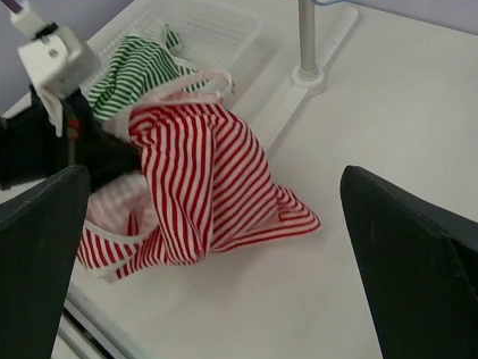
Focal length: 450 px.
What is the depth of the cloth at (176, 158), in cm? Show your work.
Actual size ≈ 17.5 cm
Edges: (159, 91), (203, 258)
Size in pixels = √((203 - 159)² + (258 - 91)²) = 173 px
Depth = focal length · actual size / size in pixels = 450 · 17.5 / 173 = 45.5 cm
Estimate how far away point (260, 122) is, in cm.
73.4
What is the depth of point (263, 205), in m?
0.492
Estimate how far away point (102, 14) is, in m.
1.047
